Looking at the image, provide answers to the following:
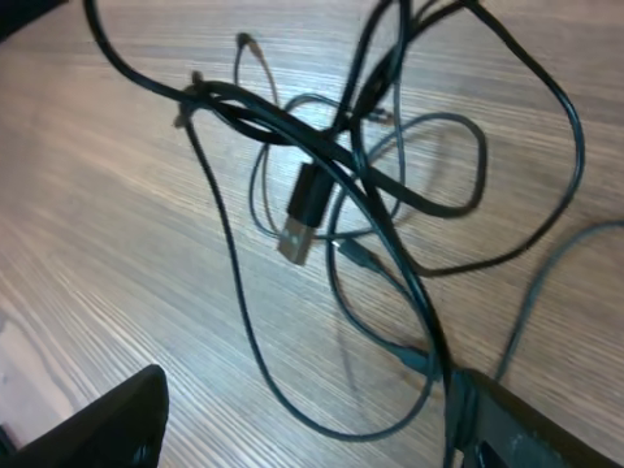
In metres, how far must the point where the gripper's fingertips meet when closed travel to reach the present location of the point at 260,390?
0.252

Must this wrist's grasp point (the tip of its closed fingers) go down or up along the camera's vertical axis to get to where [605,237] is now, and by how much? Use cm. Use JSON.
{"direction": "up", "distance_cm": 3.3}

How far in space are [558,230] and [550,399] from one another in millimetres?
93

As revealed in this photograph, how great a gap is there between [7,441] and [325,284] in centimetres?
48.5

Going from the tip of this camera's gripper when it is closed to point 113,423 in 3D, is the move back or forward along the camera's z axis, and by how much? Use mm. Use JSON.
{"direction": "back", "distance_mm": 26}

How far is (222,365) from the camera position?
35.0 centimetres

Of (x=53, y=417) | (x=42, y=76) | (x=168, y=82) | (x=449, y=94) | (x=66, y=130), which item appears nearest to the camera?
(x=449, y=94)

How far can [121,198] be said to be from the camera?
447 mm

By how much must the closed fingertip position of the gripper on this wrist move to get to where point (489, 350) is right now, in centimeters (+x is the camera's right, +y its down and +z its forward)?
(10.4, 3.4, 15.1)

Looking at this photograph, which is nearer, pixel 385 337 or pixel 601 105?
pixel 601 105

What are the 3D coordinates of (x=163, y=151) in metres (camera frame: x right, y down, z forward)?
(-0.148, -0.082, 0.419)

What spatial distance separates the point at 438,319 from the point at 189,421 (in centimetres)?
23.8

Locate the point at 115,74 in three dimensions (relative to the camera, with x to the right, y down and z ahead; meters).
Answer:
(-0.225, -0.182, 0.479)

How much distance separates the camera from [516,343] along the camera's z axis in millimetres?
239

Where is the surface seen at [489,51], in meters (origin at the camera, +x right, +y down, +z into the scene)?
(0.112, -0.115, 0.264)

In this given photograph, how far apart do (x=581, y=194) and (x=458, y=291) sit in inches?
3.43

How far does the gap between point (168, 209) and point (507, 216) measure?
0.299 metres

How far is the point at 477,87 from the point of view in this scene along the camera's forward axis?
0.265m

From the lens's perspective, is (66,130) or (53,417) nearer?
(53,417)

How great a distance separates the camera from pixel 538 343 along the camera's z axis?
0.766ft

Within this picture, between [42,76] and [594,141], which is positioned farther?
[42,76]

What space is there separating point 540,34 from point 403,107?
0.090 m

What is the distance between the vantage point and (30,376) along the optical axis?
1.663 feet

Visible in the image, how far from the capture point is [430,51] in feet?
0.932

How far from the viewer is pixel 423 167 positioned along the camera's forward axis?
0.913ft

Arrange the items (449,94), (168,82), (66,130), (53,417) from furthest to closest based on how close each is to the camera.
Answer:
(66,130) → (53,417) → (168,82) → (449,94)

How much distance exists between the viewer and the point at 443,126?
0.274m
